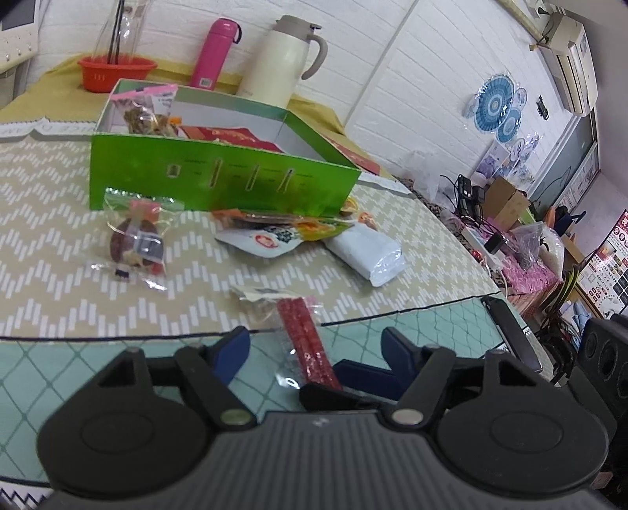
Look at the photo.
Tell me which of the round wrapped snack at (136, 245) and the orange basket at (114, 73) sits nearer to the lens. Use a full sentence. Of the round wrapped snack at (136, 245) and the orange basket at (114, 73), nearest the camera position is the round wrapped snack.
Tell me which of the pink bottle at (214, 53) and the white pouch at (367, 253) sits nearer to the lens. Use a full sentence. Of the pink bottle at (214, 53) and the white pouch at (367, 253), nearest the camera position is the white pouch.
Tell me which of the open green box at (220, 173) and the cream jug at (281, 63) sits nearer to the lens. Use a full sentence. Of the open green box at (220, 173) and the cream jug at (281, 63), nearest the camera position is the open green box.
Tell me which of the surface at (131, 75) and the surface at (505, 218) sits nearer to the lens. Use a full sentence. Of the surface at (131, 75) and the surface at (505, 218), nearest the camera position is the surface at (131, 75).
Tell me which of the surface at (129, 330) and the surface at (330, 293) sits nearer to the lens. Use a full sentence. Of the surface at (129, 330) and the surface at (330, 293), nearest the camera position is the surface at (129, 330).
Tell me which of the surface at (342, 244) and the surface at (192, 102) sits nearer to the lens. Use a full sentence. Of the surface at (342, 244) and the surface at (192, 102), nearest the camera position is the surface at (342, 244).
